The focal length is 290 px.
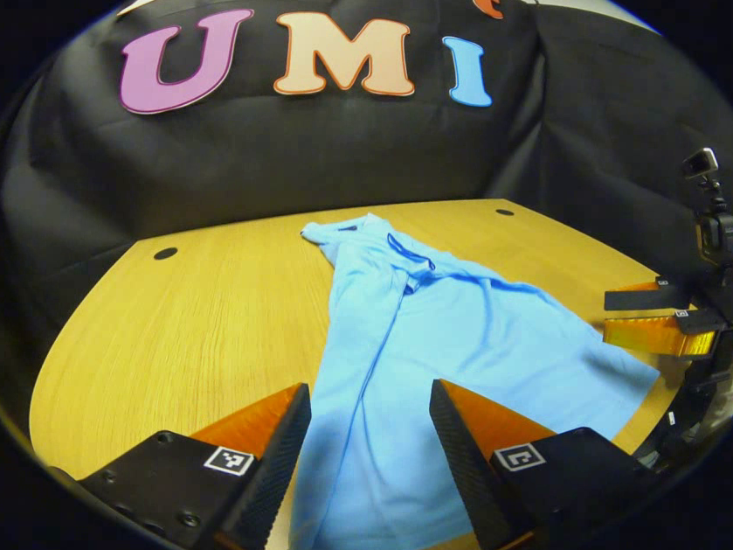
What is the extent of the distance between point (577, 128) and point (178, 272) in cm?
105.1

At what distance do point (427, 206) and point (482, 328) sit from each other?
1.546ft

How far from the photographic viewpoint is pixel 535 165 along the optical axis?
2.392 feet

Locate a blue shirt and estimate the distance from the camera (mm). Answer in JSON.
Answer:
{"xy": [420, 346], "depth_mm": 259}

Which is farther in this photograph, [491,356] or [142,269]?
[142,269]

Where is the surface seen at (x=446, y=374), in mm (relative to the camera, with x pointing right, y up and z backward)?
(70, -100, -227)

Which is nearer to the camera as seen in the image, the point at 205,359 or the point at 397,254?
the point at 205,359

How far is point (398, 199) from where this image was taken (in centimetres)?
68.6

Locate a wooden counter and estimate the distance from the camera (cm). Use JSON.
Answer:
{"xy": [183, 320], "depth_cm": 29.0}

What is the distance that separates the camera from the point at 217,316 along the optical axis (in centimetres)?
30.0

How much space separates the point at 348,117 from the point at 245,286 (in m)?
0.463

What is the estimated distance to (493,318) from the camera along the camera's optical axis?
0.287 metres

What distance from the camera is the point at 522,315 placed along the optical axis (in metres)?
0.290

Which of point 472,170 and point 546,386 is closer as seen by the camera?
point 546,386

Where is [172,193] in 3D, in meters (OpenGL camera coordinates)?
(-0.427, 0.203, -0.483)

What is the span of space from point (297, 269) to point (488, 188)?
2.177 ft

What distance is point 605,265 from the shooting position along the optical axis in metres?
0.400

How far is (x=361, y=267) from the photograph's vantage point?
0.347 metres

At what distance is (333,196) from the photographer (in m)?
0.629
